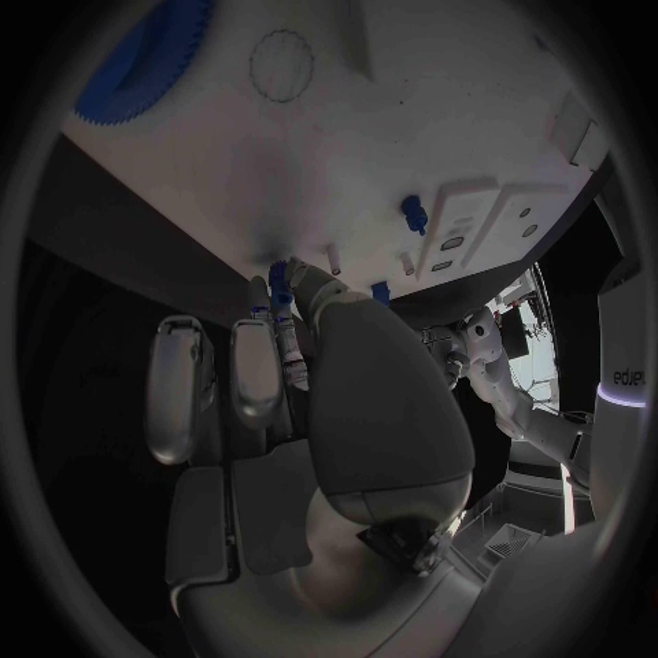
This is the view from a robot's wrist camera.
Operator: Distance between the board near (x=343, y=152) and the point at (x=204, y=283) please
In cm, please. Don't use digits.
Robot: Fourteen centimetres.
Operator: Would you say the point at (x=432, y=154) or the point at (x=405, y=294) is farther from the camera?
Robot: The point at (x=405, y=294).
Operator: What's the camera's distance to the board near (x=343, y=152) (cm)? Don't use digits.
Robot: Eight centimetres.
